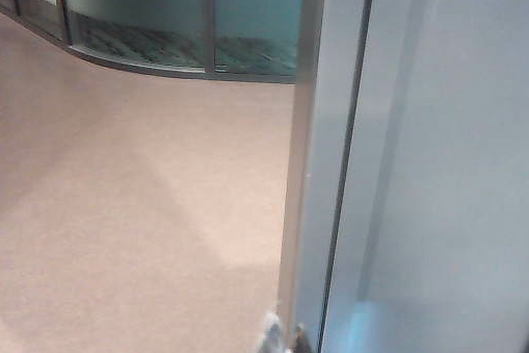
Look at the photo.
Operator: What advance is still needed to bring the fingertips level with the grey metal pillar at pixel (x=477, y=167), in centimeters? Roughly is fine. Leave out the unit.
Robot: 24
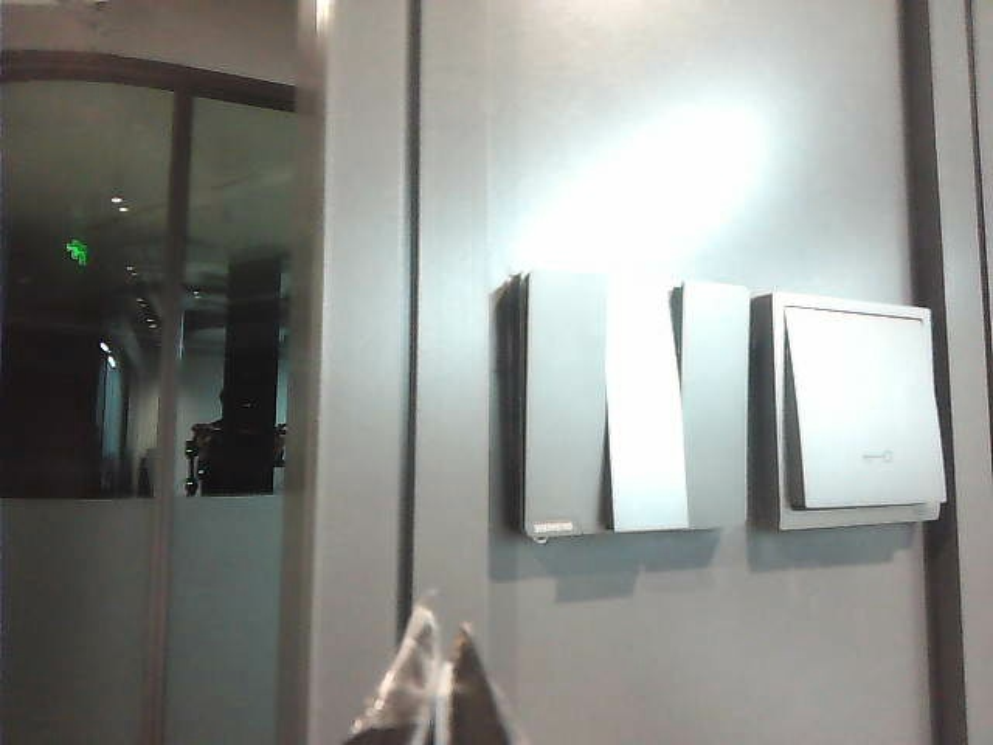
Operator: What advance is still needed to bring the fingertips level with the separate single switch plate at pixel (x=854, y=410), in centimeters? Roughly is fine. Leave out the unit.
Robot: 17
